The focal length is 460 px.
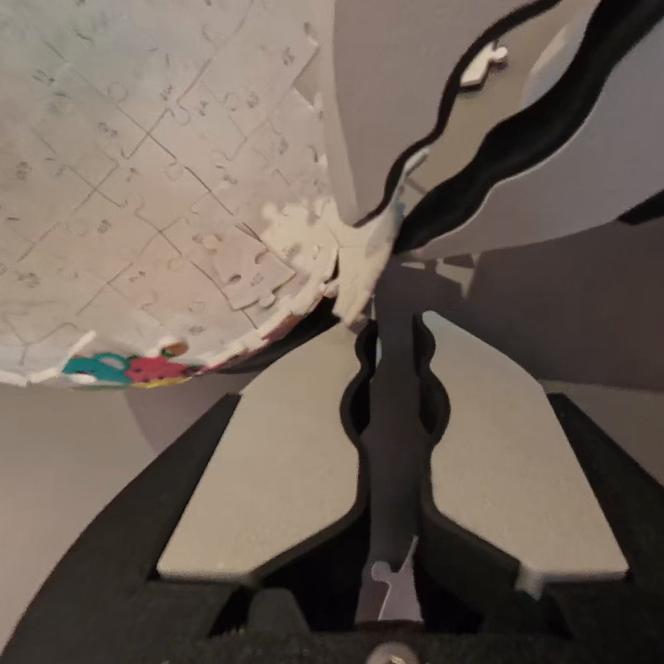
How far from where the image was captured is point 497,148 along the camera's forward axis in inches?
3.40

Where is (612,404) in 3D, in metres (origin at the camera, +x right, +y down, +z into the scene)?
(0.085, 0.022, 0.127)

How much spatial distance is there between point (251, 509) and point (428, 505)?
27 millimetres

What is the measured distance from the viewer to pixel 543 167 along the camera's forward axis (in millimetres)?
78

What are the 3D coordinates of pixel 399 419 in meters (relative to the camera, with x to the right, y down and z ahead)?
(0.023, 0.029, 0.148)

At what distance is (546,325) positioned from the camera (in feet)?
0.46

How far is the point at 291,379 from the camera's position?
10.1 cm

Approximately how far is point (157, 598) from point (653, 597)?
0.06 metres

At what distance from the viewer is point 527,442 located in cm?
7.8

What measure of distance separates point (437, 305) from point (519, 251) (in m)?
0.03

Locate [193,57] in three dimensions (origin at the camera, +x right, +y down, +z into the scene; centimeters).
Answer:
(-4.3, -9.0, 16.5)

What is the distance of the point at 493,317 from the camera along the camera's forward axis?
148 millimetres

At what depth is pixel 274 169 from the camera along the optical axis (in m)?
0.17

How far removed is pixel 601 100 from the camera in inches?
2.59

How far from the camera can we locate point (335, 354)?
4.23 inches
